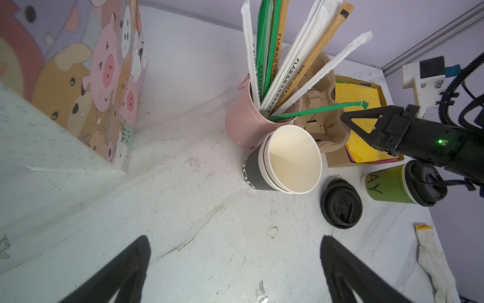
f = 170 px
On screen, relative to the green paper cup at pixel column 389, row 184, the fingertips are lower.
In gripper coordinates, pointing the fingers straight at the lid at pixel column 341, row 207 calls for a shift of 22.1cm to the right and 17.9cm down.
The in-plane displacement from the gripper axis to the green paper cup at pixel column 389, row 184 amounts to 33.6cm to the right and 14.8cm down.
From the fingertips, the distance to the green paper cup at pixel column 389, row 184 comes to 43.8cm.
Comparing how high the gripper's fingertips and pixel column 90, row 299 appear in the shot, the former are higher.
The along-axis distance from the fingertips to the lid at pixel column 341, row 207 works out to 20.8cm.
